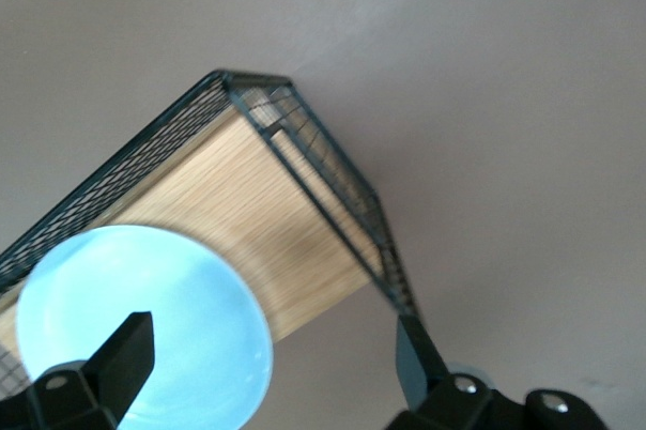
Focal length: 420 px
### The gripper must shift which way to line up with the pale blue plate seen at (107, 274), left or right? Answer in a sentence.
For alignment with the pale blue plate seen at (107, 274), the direction of travel is left.

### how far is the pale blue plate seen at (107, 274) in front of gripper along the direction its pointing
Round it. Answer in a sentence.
The axial distance from the jaws to the pale blue plate seen at (107, 274) is 13 cm.

